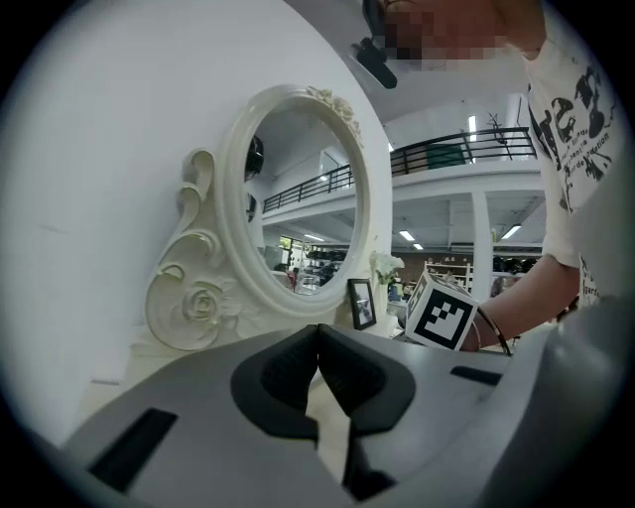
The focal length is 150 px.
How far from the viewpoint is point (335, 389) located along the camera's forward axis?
8.0cm

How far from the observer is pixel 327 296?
40.8 cm

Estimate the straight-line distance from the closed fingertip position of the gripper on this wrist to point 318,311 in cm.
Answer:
27.9

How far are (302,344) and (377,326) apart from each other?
499 mm

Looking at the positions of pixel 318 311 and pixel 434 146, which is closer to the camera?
pixel 318 311

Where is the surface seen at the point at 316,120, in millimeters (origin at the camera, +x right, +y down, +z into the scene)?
(-5, -450, 421)

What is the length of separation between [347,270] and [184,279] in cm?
44.1

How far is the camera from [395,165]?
285.6cm

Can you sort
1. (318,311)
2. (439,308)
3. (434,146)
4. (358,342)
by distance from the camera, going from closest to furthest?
(358,342) < (439,308) < (318,311) < (434,146)

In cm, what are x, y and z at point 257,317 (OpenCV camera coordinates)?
(-11.7, 12.9, 26.9)

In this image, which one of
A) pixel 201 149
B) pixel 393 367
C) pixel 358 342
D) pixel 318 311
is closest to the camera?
pixel 393 367

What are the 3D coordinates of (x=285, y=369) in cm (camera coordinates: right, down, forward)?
(-1.7, 6.4, 6.8)

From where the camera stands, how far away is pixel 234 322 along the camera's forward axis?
9.24 inches

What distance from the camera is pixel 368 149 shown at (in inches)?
24.40

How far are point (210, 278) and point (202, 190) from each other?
13.6 cm

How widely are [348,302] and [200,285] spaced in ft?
1.356

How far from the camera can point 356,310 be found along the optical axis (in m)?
0.429

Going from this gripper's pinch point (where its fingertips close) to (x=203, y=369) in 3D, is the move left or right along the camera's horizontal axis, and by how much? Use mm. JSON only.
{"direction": "left", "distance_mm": 56}

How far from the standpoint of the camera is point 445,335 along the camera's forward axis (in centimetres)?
11.3

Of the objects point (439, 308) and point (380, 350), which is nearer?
point (380, 350)

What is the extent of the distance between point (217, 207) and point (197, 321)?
6.91 inches

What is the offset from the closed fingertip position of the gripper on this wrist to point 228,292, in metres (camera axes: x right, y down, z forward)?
(-0.158, 0.016, 0.119)

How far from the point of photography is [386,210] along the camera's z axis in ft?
2.693

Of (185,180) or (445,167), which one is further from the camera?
(445,167)

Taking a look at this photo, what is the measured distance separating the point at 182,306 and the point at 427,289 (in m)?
0.312

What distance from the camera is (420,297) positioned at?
14.5 centimetres

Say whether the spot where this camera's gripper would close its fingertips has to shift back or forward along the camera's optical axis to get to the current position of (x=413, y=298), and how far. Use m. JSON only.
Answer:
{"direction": "forward", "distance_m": 0.066}
